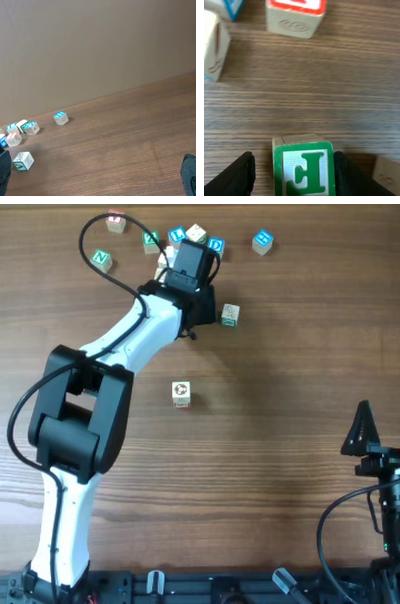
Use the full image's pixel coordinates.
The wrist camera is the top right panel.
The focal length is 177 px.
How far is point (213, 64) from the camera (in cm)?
9.9
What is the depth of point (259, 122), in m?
0.12
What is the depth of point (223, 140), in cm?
11.1
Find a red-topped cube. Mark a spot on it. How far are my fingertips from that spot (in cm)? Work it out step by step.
Where the fingertips would meet: at (293, 161), depth ≈ 9.5 cm
Red-topped cube: at (295, 16), depth ≈ 9.7 cm
Ahead = object depth - fingertip depth = 9.7 - 9.5 = 0.2 cm
Right of the fingertips ≈ 0.1 cm
Down from the fingertips ≈ -7.9 cm
Total distance = √(ahead² + right² + down²) = √(0.2² + 0.1² + (-7.9)²) = 7.9 cm
